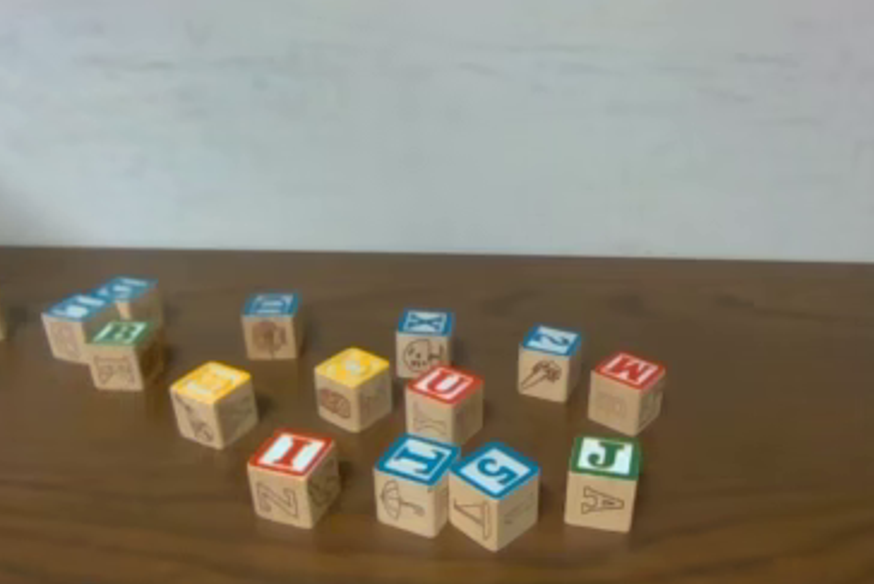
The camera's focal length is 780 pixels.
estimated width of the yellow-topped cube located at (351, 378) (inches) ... 1.5
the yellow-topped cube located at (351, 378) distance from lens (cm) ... 40.0
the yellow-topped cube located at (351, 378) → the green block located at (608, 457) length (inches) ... 5.5
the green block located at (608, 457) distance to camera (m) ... 0.346
